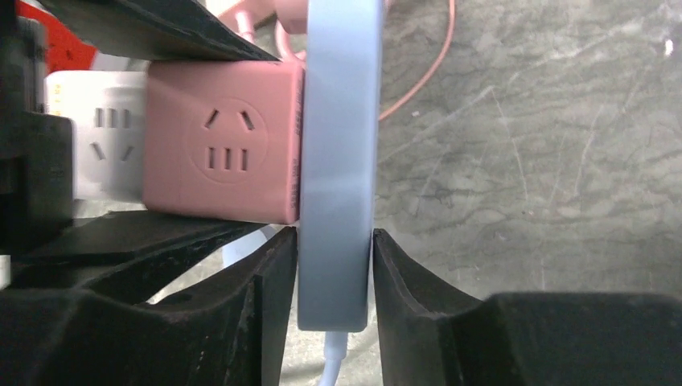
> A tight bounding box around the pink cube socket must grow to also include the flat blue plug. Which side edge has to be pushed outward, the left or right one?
Right
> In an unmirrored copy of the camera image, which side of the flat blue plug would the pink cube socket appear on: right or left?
Left
